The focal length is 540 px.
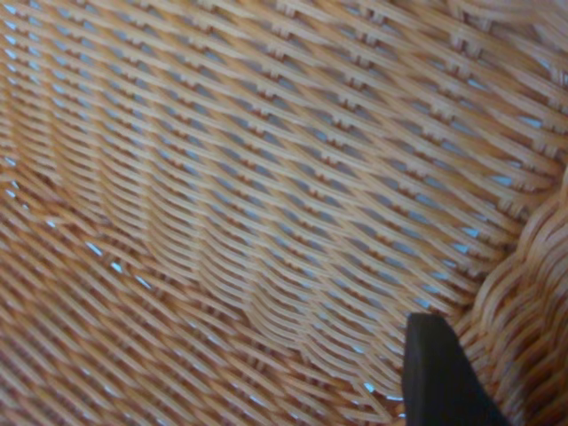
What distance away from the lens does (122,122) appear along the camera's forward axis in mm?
201

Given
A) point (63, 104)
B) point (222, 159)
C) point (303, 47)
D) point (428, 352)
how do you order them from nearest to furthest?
point (428, 352) → point (303, 47) → point (222, 159) → point (63, 104)

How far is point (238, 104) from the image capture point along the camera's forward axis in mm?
177

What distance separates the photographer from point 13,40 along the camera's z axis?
23.0cm

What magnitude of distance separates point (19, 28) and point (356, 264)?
0.17m

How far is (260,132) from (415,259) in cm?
6.3

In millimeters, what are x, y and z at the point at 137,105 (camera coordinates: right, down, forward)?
(-51, -41, 196)

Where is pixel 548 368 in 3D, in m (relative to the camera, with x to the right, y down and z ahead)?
(0.062, 0.035, 0.126)

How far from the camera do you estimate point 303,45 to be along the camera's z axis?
0.533 ft

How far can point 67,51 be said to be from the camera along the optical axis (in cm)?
20.7

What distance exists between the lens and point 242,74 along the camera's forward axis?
17.4 cm

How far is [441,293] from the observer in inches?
6.40

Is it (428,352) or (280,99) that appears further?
(280,99)

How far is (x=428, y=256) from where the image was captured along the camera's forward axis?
16.2cm

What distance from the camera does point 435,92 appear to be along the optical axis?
0.484ft

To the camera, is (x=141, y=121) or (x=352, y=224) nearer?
(x=352, y=224)

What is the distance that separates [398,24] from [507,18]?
27mm

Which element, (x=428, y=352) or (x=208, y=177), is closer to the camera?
(x=428, y=352)

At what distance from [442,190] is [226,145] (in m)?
0.07

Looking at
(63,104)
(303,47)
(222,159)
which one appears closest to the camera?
(303,47)

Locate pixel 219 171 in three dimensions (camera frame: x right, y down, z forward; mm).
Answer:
(-21, -16, 188)

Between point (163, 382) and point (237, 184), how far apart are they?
74 millimetres

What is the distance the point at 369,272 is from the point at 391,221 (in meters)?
0.02
